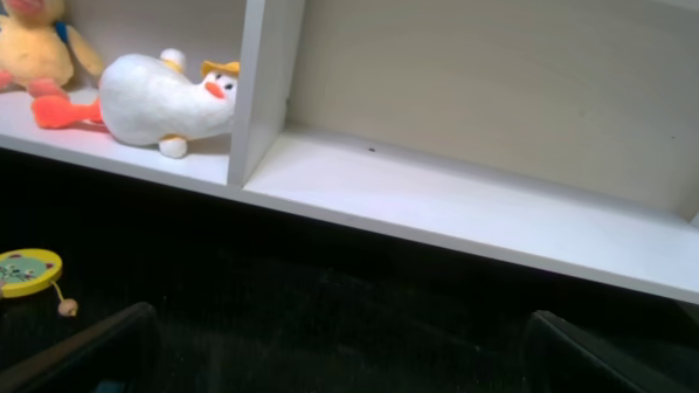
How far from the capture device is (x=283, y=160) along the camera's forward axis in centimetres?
37.4

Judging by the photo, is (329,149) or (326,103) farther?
(326,103)

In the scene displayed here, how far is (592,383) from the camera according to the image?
7.3cm

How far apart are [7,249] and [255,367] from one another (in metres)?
0.235

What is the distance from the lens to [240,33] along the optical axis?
0.420 meters

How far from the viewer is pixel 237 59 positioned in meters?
0.432

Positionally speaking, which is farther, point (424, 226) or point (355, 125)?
point (355, 125)

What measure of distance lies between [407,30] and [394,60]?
0.033 metres

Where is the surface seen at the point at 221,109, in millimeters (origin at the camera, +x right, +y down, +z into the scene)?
(-107, -73, 317)

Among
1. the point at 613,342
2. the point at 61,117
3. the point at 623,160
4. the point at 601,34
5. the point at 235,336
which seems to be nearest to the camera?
the point at 235,336

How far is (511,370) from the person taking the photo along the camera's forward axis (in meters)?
0.324

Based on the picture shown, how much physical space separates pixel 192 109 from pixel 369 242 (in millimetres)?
237

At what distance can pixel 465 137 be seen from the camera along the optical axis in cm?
47.8

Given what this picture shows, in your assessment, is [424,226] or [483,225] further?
[483,225]

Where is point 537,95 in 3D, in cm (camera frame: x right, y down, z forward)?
(21.9, -11.9, 45.1)

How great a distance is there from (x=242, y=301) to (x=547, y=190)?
377mm

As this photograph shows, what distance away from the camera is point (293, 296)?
34.1cm

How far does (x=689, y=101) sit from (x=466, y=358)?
402mm

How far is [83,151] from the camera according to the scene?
0.298 m

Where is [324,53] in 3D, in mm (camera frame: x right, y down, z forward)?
(-29, -165, 439)

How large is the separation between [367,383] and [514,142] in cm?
34.2

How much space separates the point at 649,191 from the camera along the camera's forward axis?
1.635ft

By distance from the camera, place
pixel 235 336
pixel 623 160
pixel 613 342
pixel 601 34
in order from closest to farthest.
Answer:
pixel 235 336 < pixel 613 342 < pixel 601 34 < pixel 623 160
